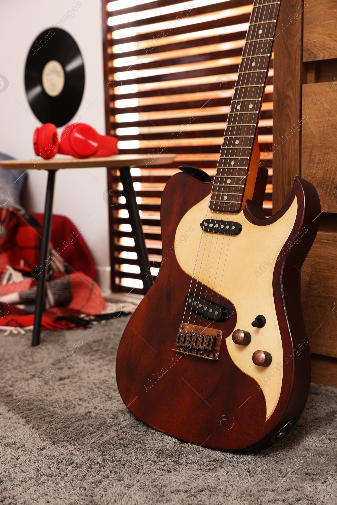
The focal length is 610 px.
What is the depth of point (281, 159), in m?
1.207
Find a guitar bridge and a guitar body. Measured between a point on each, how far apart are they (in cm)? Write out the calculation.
Guitar bridge: at (198, 341), depth ≈ 102.7 cm
Guitar body: at (245, 294), depth ≈ 100.5 cm
Offset in the image plane ≈ 11.0 cm
Depth offset = 102.7 - 100.5 = 2.2 cm
Straight-line distance = sqrt(offset in the image plane^2 + depth offset^2) = sqrt(11.0^2 + 2.2^2) = 11.2 cm
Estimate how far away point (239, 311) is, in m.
1.004
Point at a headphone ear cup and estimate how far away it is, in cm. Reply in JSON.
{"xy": [79, 141], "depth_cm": 131.6}
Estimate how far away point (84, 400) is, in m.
1.178
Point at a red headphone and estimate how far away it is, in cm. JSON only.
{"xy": [72, 142], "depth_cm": 131.3}
